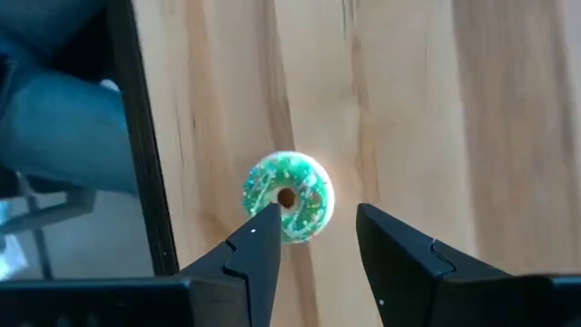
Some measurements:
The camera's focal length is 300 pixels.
depth of the mini green donut at (289, 197) - 16.5 cm.
Distance (the mini green donut at (289, 197), point (150, 20)) - 15.2 cm.
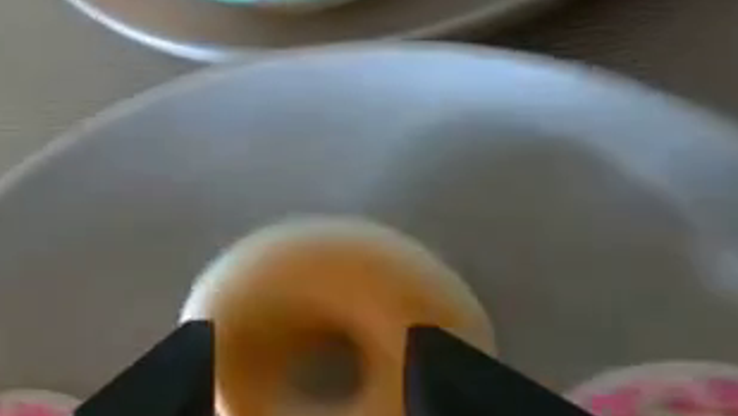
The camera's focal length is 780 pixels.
depth of point (691, 132) - 11.1 cm.
Distance (point (32, 202), the yellow mini donut at (318, 280)) - 6.3 cm.
